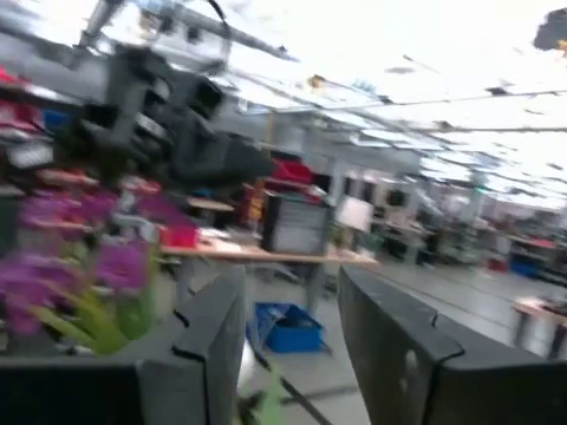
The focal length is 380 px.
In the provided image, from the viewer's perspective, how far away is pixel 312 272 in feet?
10.562

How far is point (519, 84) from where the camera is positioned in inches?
165.19

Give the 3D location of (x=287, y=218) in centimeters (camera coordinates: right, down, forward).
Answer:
(2.2, 4.5, 266.2)

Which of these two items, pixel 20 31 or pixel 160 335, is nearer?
pixel 160 335

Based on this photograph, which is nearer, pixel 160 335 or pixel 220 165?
pixel 160 335

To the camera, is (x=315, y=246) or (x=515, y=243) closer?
(x=315, y=246)

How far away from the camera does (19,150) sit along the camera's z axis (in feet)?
1.700

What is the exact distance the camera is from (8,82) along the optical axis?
114.70 inches

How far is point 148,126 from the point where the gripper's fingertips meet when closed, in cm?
25.7

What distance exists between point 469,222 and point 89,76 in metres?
5.184

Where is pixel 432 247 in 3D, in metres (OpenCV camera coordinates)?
(2.031, 0.479, 5.389)

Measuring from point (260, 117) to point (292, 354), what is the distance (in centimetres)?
337.7

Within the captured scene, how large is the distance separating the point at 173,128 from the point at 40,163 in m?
0.263

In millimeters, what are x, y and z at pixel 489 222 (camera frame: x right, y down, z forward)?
(2739, 135, 5305)

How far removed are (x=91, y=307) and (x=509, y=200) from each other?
586.3 centimetres

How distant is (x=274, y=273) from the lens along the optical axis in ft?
15.066

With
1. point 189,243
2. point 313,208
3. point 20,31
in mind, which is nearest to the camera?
point 189,243

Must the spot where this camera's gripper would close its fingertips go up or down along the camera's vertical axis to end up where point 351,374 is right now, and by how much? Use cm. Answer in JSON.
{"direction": "down", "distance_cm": 112.9}

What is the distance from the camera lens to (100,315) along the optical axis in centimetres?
28.5

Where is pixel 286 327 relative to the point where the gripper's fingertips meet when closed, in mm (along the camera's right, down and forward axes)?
(14, 849, 2768)

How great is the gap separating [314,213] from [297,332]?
0.922 metres

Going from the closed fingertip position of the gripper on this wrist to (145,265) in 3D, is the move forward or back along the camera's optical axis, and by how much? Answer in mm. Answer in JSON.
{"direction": "forward", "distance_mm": 189}

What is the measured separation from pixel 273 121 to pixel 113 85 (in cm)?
497.7

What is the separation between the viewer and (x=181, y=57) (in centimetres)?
428.0

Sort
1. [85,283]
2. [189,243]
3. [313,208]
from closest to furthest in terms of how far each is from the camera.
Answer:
[85,283]
[189,243]
[313,208]

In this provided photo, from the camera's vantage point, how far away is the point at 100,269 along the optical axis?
0.286 meters

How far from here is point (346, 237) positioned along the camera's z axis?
315.3 cm
